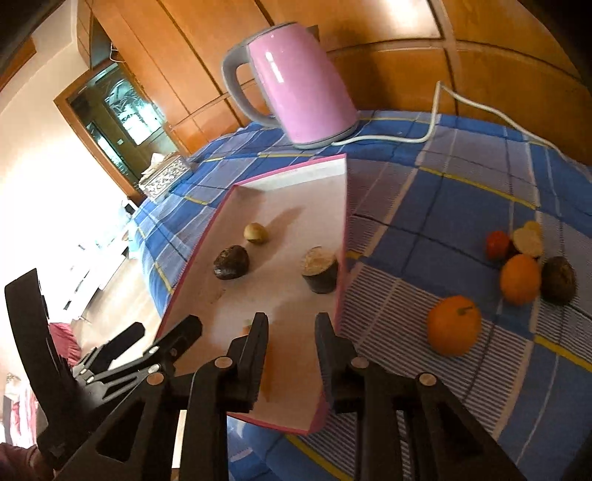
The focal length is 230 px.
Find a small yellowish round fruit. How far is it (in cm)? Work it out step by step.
Pixel: (255, 232)
Edges: (243, 233), (267, 233)
Size in pixels = 267 - 243 = 24 px
True size ~ 2.9 cm
Depth = focal length * true size / size in pixels = 230 * 2.9 / 24 = 27.8 cm
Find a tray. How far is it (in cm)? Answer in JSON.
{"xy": [300, 202], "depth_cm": 29.0}
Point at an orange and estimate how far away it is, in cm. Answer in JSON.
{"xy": [455, 319], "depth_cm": 11.0}
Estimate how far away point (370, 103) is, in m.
0.41
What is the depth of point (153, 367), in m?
0.11
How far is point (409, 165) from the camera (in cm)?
25.3
